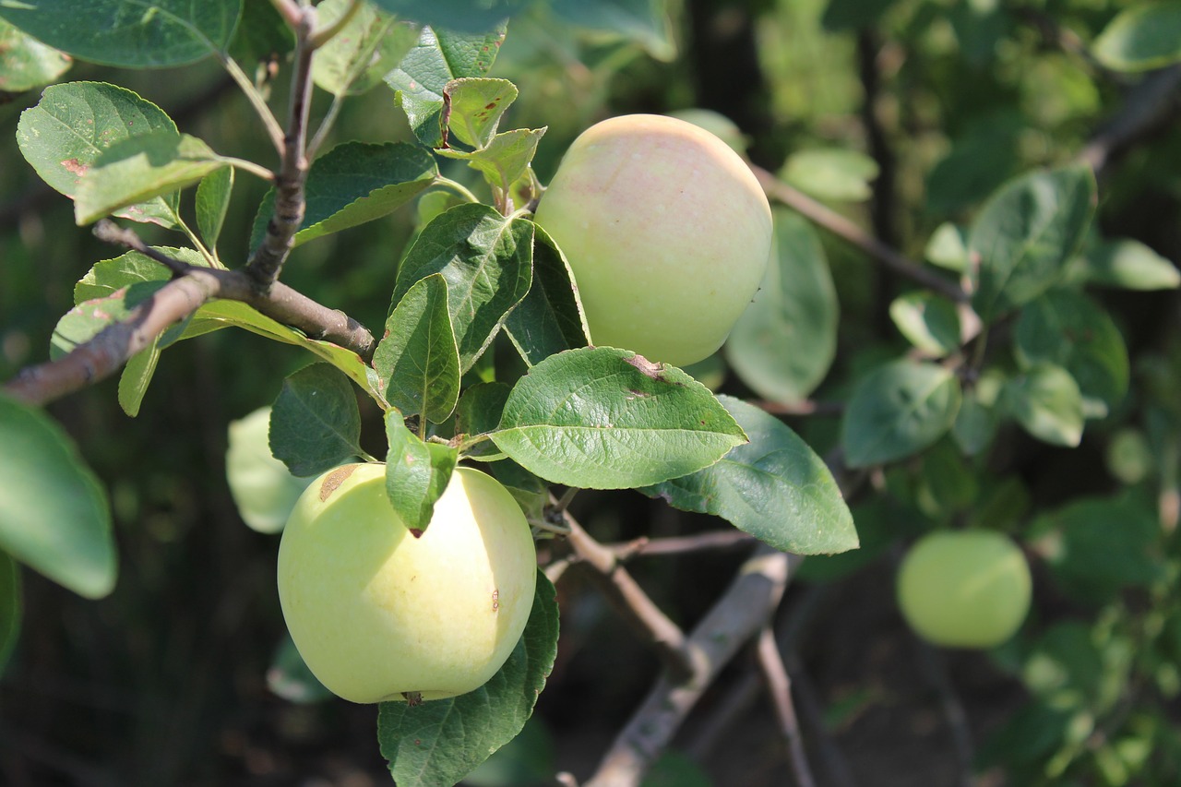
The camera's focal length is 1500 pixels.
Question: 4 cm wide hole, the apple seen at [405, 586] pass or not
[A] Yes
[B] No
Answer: B

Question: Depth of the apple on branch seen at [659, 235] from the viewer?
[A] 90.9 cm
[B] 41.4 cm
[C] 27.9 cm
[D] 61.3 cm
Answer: B

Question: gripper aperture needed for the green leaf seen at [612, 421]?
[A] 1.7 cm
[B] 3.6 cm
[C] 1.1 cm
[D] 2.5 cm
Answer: B

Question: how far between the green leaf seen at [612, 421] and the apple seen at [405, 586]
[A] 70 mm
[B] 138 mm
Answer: A

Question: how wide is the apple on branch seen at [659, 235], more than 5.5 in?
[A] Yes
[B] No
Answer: B

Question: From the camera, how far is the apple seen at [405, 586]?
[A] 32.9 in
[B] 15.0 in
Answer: B

